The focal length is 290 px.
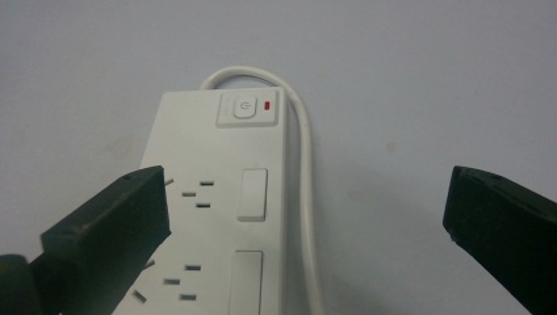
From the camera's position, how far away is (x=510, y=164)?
0.560 ft

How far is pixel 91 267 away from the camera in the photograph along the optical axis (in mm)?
60

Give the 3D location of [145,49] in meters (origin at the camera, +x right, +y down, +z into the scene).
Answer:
(-0.122, -0.099, 0.260)

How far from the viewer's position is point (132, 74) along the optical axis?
0.24 m

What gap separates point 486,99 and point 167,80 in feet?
0.79

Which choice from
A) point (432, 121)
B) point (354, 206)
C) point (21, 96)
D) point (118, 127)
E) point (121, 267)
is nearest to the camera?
point (121, 267)

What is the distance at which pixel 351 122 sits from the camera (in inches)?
7.74

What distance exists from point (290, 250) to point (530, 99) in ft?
0.63

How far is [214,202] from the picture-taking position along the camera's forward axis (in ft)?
0.49

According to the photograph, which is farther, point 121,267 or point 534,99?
point 534,99

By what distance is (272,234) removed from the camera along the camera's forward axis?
0.453ft

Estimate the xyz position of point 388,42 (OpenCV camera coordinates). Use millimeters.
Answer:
(90, -94, 233)

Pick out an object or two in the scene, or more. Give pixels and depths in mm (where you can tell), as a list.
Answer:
- white cord [304, 163]
- small red light [267, 104]: 177 mm

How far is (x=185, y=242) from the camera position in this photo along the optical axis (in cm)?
14.1

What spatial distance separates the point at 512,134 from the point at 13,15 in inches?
18.97

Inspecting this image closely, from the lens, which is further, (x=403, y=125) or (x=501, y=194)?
(x=403, y=125)

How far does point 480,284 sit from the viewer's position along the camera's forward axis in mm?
141

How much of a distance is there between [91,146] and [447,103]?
0.841ft
